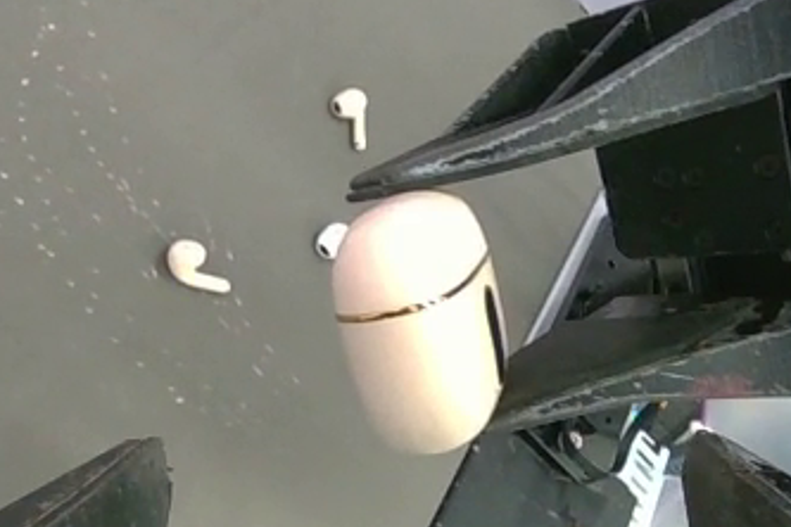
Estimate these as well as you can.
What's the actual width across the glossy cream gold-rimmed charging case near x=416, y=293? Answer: A grasp on the glossy cream gold-rimmed charging case near x=416, y=293 requires a jaw opening of about 2.9 centimeters.
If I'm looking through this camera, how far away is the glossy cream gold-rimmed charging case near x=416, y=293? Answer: From the lens, the glossy cream gold-rimmed charging case near x=416, y=293 is about 14.7 centimeters away.
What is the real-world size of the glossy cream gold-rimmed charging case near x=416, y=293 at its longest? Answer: In the real world, the longest dimension of the glossy cream gold-rimmed charging case near x=416, y=293 is about 4.3 centimeters.
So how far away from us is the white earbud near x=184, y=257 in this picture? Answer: As far as I can tell, the white earbud near x=184, y=257 is 40.2 centimeters from the camera.
